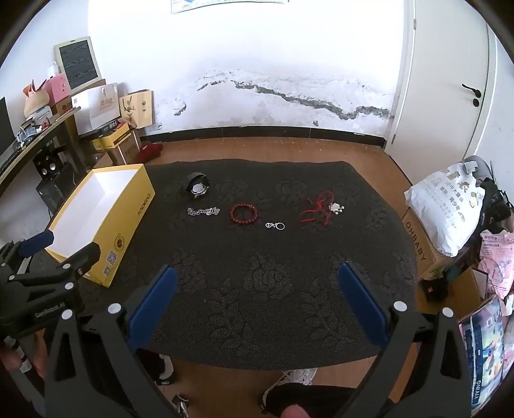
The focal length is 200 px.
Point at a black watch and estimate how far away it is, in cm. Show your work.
Location: (195, 185)
Edges: (190, 196), (201, 172)
Apparent size = √((201 − 190)² + (196 − 172)²) = 26 px
Real size ≈ 6.5 cm
Depth = focal length × real size ÷ apparent size = 200 × 6.5 ÷ 26 = 50.0 cm
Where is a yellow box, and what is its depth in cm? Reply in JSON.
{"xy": [95, 209], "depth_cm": 47.6}
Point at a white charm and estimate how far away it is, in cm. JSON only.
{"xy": [336, 208], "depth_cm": 47.2}
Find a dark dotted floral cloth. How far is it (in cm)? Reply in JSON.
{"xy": [257, 299], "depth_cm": 32.4}
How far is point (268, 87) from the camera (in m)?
1.38
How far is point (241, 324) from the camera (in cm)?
29.2
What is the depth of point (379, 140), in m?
1.61
